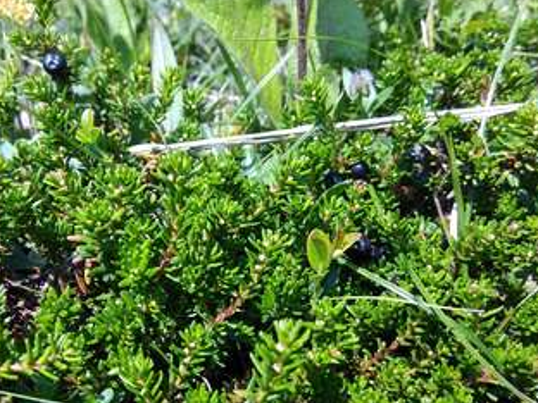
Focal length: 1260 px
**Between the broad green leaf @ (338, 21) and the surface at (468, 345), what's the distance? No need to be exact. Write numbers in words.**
one hundred sixty-five millimetres

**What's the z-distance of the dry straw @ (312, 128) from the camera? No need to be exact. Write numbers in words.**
four hundred three millimetres

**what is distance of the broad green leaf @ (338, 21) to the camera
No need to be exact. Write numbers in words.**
four hundred seventy-three millimetres

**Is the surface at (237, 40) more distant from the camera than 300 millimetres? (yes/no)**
yes

